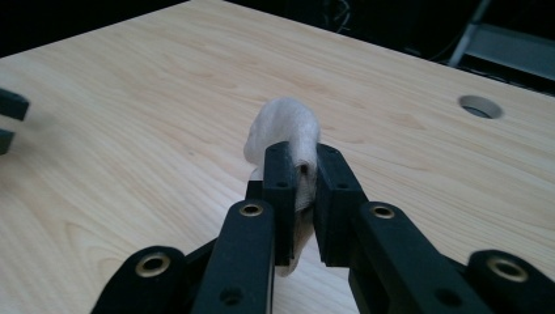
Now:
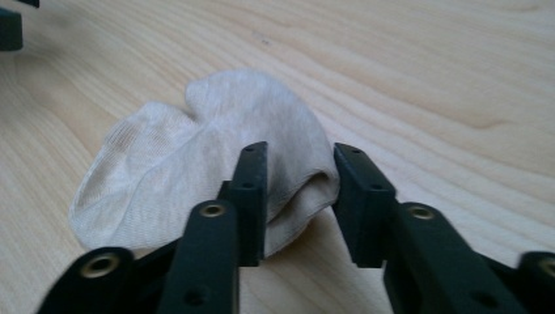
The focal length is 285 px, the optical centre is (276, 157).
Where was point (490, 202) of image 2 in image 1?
[311, 263]
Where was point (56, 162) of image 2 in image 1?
[17, 238]
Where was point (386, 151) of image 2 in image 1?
hidden
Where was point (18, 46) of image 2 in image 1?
[4, 151]
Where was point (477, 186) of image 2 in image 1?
[305, 254]
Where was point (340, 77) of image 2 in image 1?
[236, 181]
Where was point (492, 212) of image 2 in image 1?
[311, 270]
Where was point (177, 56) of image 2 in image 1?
[125, 160]
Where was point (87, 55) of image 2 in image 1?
[54, 154]
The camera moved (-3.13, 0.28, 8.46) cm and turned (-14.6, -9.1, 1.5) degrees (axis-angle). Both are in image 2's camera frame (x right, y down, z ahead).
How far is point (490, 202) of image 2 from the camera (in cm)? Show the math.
In image 1: (311, 263)
Lens distortion: small
With the camera's turn undone = (311, 263) rotated by (14.6, 9.1, -1.5) degrees = (357, 186)
Shift in x = 357 - 490 = -133 px
Pixels from centre = 357 - 276 = 81 px
Depth = (focal length · move right - pixels from centre · move ahead) / shift = (285 · (-3.13) - 81 · 8.46) / (-133) = (-892.05 - 685.26) / (-133) = -1577.31 / (-133) = 11.9 cm
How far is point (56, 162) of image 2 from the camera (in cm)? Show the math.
In image 1: (17, 238)
Lens distortion: small
With the camera's turn undone = (17, 238) rotated by (14.6, 9.1, -1.5) degrees = (98, 164)
Shift in x = 98 - 56 = 42 px
Pixels from centre = 98 - 276 = -178 px
Depth = (focal length · move right - pixels from centre · move ahead) / shift = (285 · (-3.13) - (-178) · 8.46) / 42 = (-892.05 - (-1505.88)) / 42 = 613.83 / 42 = 14.6 cm
